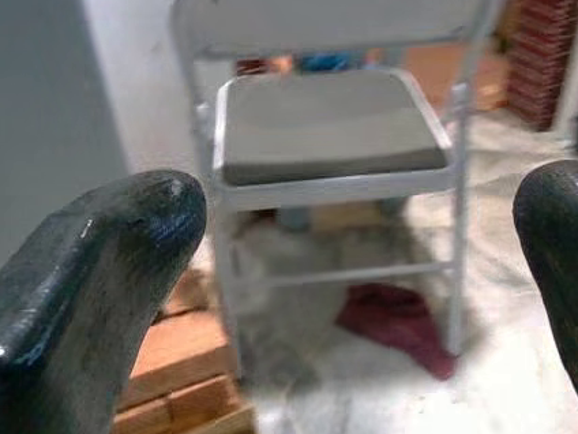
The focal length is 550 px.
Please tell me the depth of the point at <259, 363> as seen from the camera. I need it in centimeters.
103.0 centimeters
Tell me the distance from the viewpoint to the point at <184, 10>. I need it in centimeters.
64.8 centimeters
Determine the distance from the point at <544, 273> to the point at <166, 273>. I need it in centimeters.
6.4 centimeters
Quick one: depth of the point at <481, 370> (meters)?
0.996 meters
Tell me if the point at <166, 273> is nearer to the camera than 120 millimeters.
yes
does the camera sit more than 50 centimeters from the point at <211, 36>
yes
